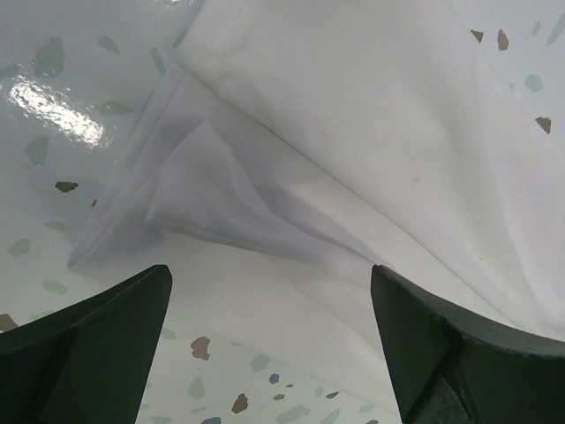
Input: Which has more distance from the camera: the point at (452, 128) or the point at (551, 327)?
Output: The point at (551, 327)
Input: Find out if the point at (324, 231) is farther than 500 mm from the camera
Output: No
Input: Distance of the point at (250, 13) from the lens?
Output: Approximately 145 mm
